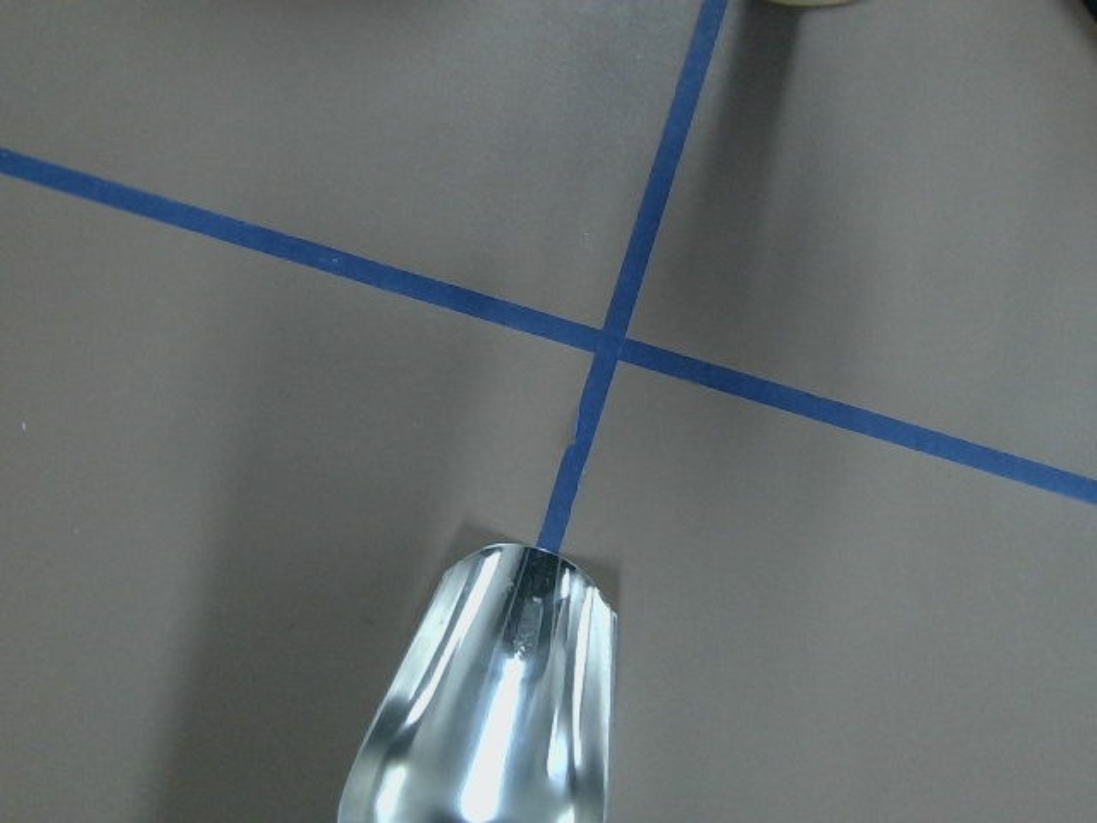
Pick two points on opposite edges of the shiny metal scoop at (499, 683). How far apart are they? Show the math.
Real size ~ 8.5 cm
Edges: (393, 683), (612, 683)
Size in pixels = 612 - 393 = 219 px
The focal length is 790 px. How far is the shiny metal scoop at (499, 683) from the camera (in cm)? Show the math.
Depth = focal length * real size / size in pixels = 790 * 8.5 / 219 = 30.7 cm
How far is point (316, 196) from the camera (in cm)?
32.4
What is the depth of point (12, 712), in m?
0.321
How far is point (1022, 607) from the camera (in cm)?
33.1
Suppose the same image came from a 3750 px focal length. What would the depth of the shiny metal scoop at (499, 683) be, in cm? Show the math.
Depth = focal length * real size / size in pixels = 3750 * 8.5 / 219 = 145.5 cm
